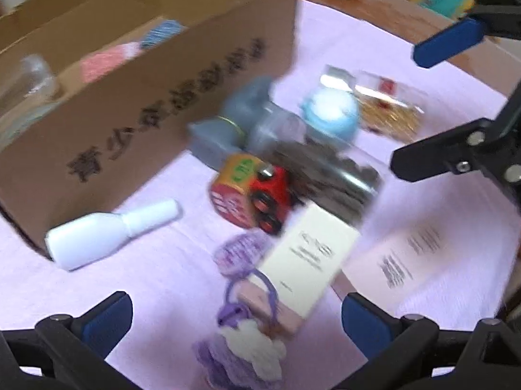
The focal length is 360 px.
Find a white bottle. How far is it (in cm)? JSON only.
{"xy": [108, 233], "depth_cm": 22.4}
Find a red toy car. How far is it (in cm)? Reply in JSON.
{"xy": [270, 197], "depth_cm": 20.7}
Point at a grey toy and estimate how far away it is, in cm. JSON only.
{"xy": [227, 125], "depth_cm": 24.8}
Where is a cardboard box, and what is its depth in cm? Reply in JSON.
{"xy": [146, 116], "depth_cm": 22.6}
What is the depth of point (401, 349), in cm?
7.6
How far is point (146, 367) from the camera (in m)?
0.195
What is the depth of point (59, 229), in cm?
21.1
